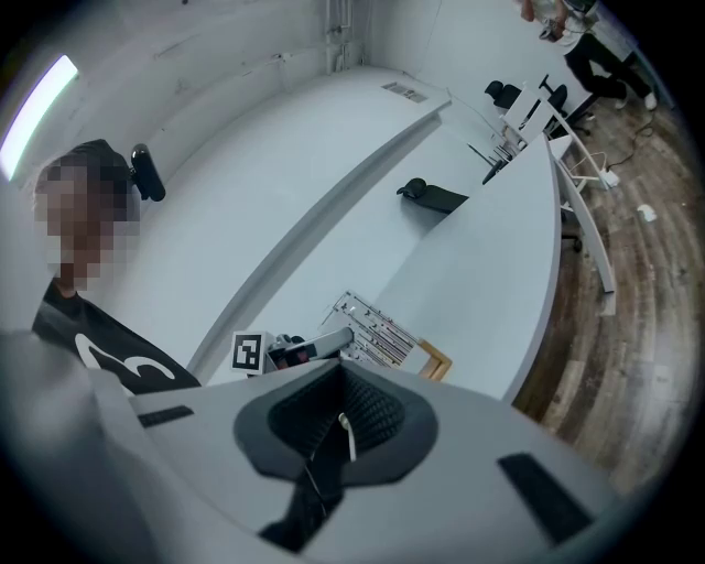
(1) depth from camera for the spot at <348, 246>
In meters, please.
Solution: ~1.146 m
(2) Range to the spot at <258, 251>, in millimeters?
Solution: ~965 mm
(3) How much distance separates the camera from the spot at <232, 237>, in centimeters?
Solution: ~96.9 cm
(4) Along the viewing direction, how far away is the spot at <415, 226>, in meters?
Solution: ~1.191 m
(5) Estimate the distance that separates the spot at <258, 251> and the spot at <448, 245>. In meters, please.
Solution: ~1.036 m
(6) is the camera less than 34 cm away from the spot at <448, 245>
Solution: Nope
